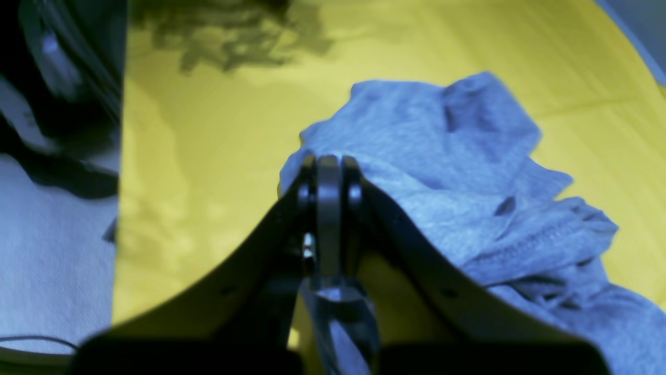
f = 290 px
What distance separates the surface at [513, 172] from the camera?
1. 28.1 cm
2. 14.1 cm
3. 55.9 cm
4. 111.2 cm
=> 1.
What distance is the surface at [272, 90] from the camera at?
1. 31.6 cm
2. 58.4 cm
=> 1.
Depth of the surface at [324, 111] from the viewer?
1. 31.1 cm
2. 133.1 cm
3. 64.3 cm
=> 1.
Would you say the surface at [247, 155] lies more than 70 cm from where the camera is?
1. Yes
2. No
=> 2.
